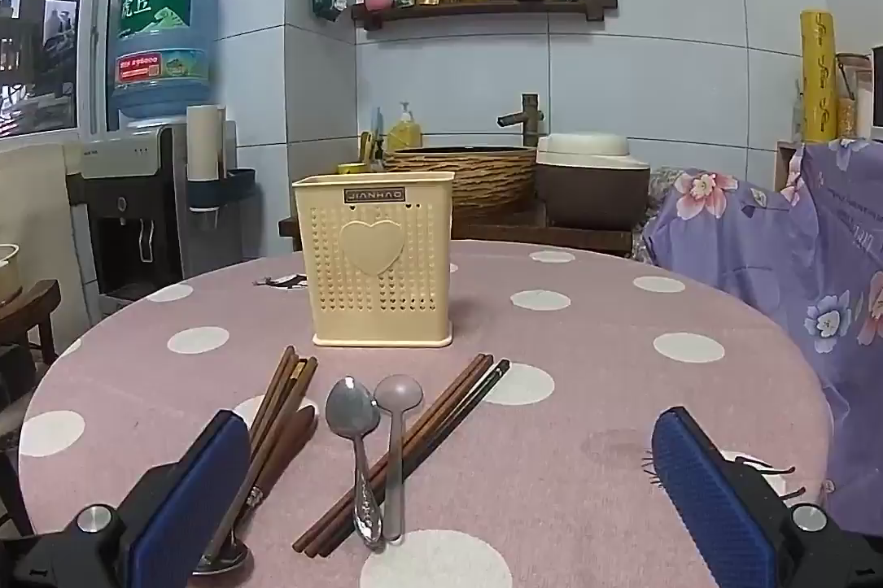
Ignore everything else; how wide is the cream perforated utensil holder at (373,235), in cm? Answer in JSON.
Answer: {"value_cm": 12.9}
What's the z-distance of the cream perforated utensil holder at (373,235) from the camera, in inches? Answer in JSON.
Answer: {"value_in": 16.9}
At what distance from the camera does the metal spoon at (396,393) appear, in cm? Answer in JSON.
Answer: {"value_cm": 35.8}
